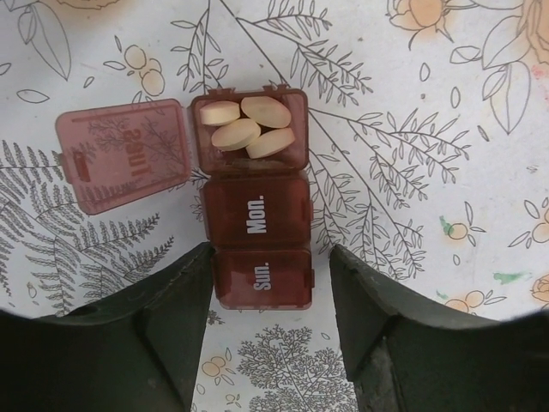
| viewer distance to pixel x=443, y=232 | 14.7 cm. |
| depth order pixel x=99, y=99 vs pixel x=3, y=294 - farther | Pixel x=3, y=294. |
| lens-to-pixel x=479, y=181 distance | 13.7 cm. |
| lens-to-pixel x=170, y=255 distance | 15.8 cm. |
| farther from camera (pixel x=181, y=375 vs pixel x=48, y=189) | Pixel x=48, y=189. |
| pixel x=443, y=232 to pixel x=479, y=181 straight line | 2.6 cm. |
